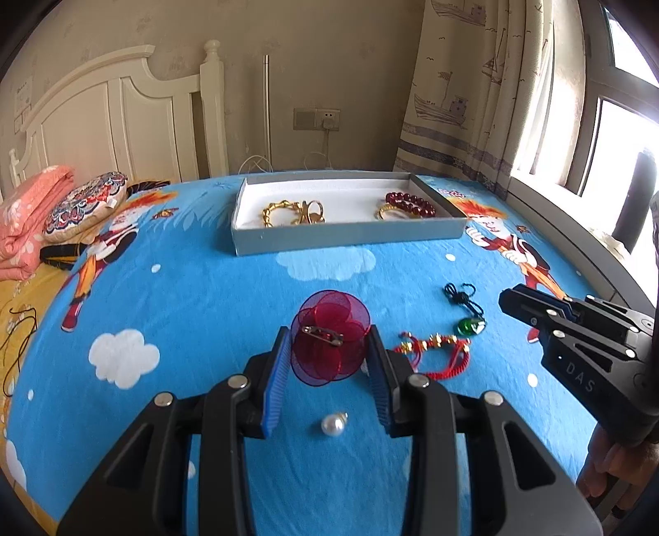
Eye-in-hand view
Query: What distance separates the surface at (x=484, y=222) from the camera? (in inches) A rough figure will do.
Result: 14 inches.
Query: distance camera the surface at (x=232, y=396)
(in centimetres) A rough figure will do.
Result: 6 centimetres.
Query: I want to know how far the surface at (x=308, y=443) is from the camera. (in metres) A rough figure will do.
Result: 0.13 metres.
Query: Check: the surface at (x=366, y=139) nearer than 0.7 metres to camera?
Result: No.
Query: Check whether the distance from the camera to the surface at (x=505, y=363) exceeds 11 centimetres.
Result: Yes.
